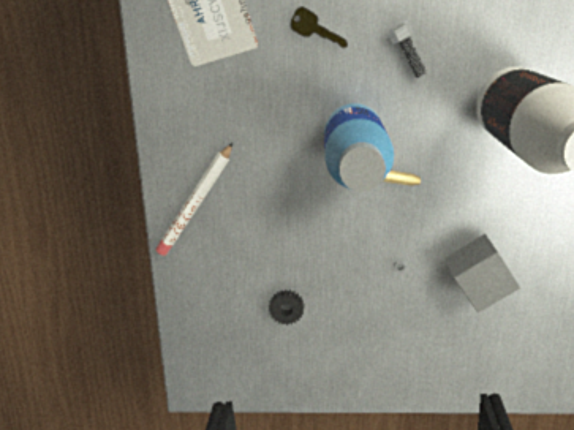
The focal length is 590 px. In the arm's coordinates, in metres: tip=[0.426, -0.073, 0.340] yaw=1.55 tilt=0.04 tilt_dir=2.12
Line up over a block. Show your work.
Block: at (481, 274)
Spot straight below the gripper: (333, 161)
Gap right in the image ≈ 0.119 m
Gap up in the image ≈ -0.114 m
Image right, in the arm's axes = (cos(yaw), sin(yaw)) = (cos(1.55), sin(1.55)) = (0.021, 1.000)
Image up, in the arm's axes = (-sin(yaw), cos(yaw)) = (-1.000, 0.021)
Move = gap right × image right + gap up × image up = 0.119 × (0.021, 1.000) + (-0.114) × (-1.000, 0.021) = (0.116, 0.117) m
Target = tip + move = (0.426, -0.073) + (0.116, 0.117) = (0.542, 0.044) m
Distance to move = √(0.116² + 0.117²) = 0.165 m
Lined up already (within 0.02 m)? 0.165 ≥ 0.02, so no
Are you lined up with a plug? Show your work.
Plug: at (402, 177)
Spot straight below the gripper: (333, 161)
Gap right in the image ≈ 0.057 m
Gap up in the image ≈ -0.037 m
Image right, in the arm's axes = (cos(yaw), sin(yaw)) = (cos(1.55), sin(1.55)) = (0.021, 1.000)
Image up, in the arm's axes = (-sin(yaw), cos(yaw)) = (-1.000, 0.021)
Move = gap right × image right + gap up × image up = 0.057 × (0.021, 1.000) + (-0.037) × (-1.000, 0.021) = (0.038, 0.056) m
Target = tip + move = (0.426, -0.073) + (0.038, 0.056) = (0.464, -0.017) m
Distance to move = √(0.038² + 0.056²) = 0.068 m
Lined up (within 0.02 m)? 0.068 ≥ 0.02, so no
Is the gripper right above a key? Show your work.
Key: at (312, 27)
Spot straight below the gripper: (333, 161)
Gap right in the image ≈ -0.011 m
Gap up in the image ≈ 0.081 m
Image right, in the arm's axes = (cos(yaw), sin(yaw)) = (cos(1.55), sin(1.55)) = (0.021, 1.000)
Image up, in the arm's axes = (-sin(yaw), cos(yaw)) = (-1.000, 0.021)
Move = gap right × image right + gap up × image up = -0.011 × (0.021, 1.000) + 0.081 × (-1.000, 0.021) = (-0.081, -0.009) m
Target = tip + move = (0.426, -0.073) + (-0.081, -0.009) = (0.345, -0.082) m
Distance to move = √((-0.081)² + (-0.009)²) = 0.081 m
Lined up (within 0.02 m)? 0.081 ≥ 0.02, so no
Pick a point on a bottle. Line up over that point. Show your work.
Bottle: at (358, 147)
Spot straight below the gripper: (333, 161)
Gap right in the image ≈ 0.016 m
Gap up in the image ≈ 0.013 m
Image right, in the arm's axes = (cos(yaw), sin(yaw)) = (cos(1.55), sin(1.55)) = (0.021, 1.000)
Image up, in the arm's axes = (-sin(yaw), cos(yaw)) = (-1.000, 0.021)
Move = gap right × image right + gap up × image up = 0.016 × (0.021, 1.000) + 0.013 × (-1.000, 0.021) = (-0.013, 0.016) m
Target = tip + move = (0.426, -0.073) + (-0.013, 0.016) = (0.413, -0.057) m
Distance to move = √((-0.013)² + 0.016²) = 0.021 m
Lined up already (within 0.02 m)? 0.021 ≥ 0.02, so no
